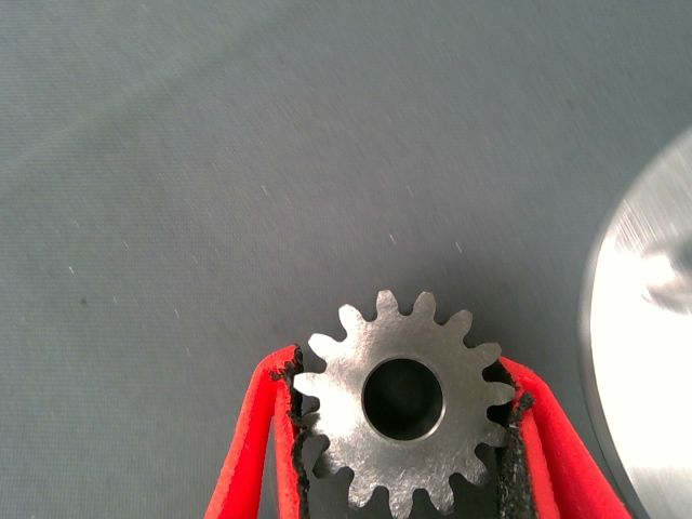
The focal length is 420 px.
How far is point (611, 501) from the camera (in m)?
0.061
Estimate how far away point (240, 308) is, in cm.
10.4
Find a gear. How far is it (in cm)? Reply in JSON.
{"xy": [404, 395], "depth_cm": 8.7}
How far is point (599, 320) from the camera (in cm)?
9.3
